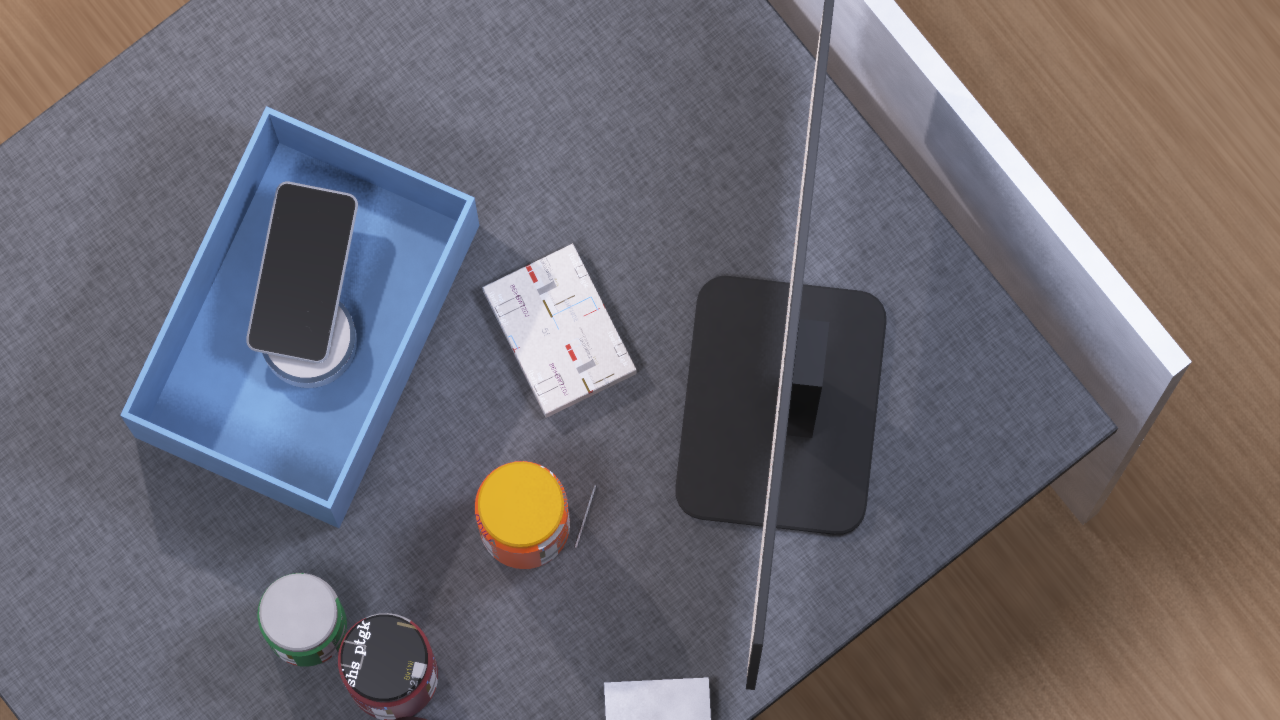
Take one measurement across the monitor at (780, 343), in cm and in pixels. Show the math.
Real span ~ 16.9 cm
Edges: (693, 334), (882, 355)
Span in the image = sqrt((882 - 693)**2 + (355 - 334)**2) = 190 px
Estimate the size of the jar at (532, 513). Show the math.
Real span ~ 7.8 cm
Edges: (478, 524), (567, 506)
Span in the image = sqrt((567 - 478)**2 + (524 - 506)**2) = 91 px
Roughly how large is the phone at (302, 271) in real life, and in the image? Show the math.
Real span ~ 15.1 cm
Edges: (285, 356), (319, 188)
Span in the image = sqrt((319 - 285)**2 + (356 - 188)**2) = 171 px
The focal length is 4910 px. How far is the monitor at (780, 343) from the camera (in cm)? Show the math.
Distance from the camera = focal length * real span / span in the image = 4910 * 16.9 / 190 = 436.7 cm
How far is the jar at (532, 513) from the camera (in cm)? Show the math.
Distance from the camera = focal length * real span / span in the image = 4910 * 7.8 / 91 = 420.9 cm
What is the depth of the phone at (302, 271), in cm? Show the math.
Distance from the camera = focal length * real span / span in the image = 4910 * 15.1 / 171 = 433.6 cm
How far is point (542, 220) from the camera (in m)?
4.398
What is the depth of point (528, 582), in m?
4.342
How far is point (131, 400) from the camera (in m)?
4.250
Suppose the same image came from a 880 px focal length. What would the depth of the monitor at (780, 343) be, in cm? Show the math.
Distance from the camera = focal length * real span / span in the image = 880 * 16.9 / 190 = 78.3 cm
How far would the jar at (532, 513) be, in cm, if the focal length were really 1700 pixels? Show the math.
Distance from the camera = focal length * real span / span in the image = 1700 * 7.8 / 91 = 145.7 cm
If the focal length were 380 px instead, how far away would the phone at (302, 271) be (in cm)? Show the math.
Distance from the camera = focal length * real span / span in the image = 380 * 15.1 / 171 = 33.6 cm
